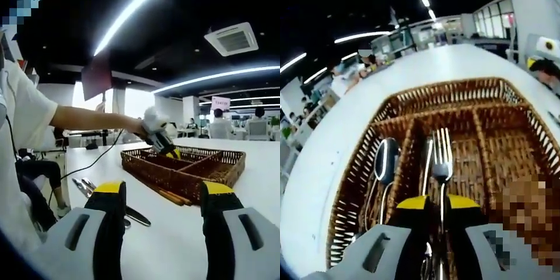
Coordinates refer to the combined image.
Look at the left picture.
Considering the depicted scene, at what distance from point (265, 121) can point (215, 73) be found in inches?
92.78

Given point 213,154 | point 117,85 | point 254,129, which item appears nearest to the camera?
point 213,154

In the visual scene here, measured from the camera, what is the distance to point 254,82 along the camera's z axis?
8.338 feet

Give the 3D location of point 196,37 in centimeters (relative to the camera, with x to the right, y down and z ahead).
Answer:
(106.1, -207.9, 165.9)

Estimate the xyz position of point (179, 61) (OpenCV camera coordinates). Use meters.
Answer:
(1.007, -2.162, 2.753)

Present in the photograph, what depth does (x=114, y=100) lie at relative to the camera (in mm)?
4529

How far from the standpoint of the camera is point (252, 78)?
7.908 ft

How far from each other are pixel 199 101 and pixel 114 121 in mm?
5856

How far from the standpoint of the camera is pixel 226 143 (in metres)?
0.749

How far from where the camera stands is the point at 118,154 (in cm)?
60.9

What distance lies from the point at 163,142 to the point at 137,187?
0.637 ft

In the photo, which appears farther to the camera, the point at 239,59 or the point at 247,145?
the point at 239,59

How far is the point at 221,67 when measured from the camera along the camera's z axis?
247.9 cm

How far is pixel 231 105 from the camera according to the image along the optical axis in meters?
3.983

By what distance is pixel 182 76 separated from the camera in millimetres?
3673

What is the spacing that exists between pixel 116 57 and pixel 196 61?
2.242m

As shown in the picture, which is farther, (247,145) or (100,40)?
(100,40)
